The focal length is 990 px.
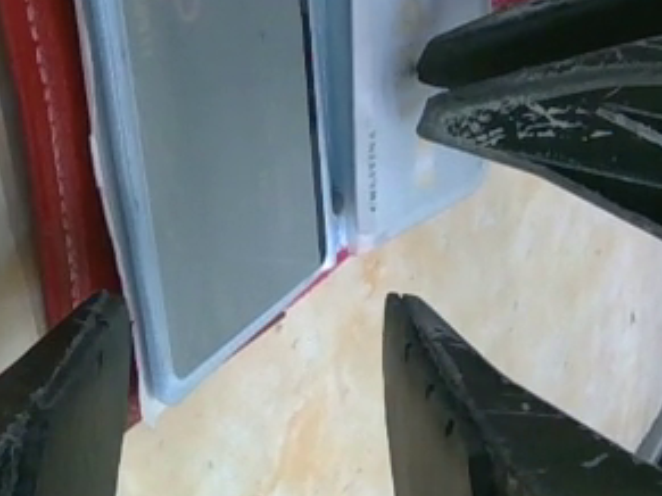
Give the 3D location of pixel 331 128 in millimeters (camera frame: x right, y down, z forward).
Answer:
(0, -25, 204)

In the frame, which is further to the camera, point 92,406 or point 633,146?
point 633,146

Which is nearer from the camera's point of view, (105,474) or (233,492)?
(105,474)

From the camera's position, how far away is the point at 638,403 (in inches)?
20.12

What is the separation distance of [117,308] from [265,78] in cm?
6.0

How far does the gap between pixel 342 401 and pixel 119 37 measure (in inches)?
5.02

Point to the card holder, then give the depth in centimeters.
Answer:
[12,30], 13.4 centimeters

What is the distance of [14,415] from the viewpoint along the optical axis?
94mm

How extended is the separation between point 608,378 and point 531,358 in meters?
0.109

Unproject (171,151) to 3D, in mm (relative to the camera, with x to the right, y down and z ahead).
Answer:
(-26, -16, 158)

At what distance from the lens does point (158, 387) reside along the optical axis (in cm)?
16.6

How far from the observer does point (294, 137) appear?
18.9 centimetres

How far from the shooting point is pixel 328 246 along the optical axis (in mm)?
209

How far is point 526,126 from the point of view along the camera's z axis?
7.98 inches

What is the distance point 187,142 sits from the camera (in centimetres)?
16.1

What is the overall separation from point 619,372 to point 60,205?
0.375 metres

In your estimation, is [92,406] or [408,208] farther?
[408,208]

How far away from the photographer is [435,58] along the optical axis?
21.2cm
